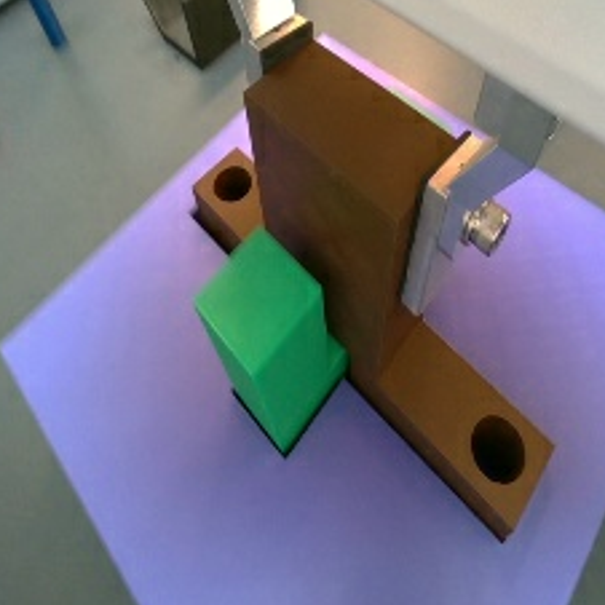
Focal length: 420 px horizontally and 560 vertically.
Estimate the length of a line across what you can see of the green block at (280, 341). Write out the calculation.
Real size ≈ 6.0 cm
Edges: (224, 269), (323, 398)
Apparent size = √((323 - 224)² + (398 - 269)²) = 163 px
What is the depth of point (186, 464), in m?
0.168
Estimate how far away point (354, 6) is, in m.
0.383
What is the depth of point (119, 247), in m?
0.217
